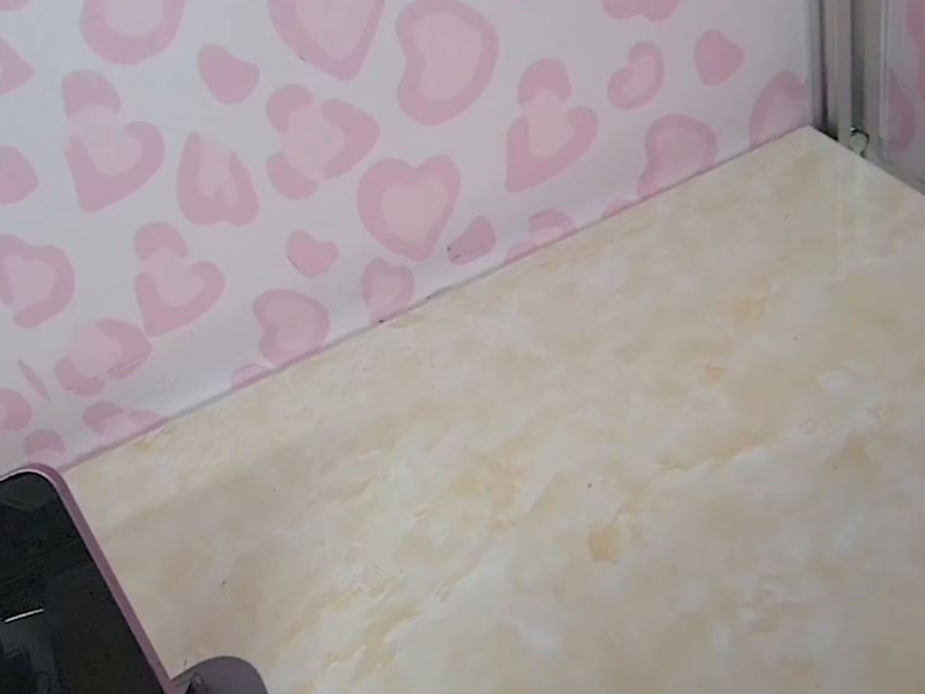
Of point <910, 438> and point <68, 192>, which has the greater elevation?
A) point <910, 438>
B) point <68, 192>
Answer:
B) point <68, 192>
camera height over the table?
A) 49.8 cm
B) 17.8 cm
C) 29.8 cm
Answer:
C) 29.8 cm
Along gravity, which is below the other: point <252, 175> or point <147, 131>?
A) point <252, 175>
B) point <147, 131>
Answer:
A) point <252, 175>
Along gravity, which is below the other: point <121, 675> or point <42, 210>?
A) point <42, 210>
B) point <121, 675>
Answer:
B) point <121, 675>
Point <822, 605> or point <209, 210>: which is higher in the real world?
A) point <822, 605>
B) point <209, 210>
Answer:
B) point <209, 210>
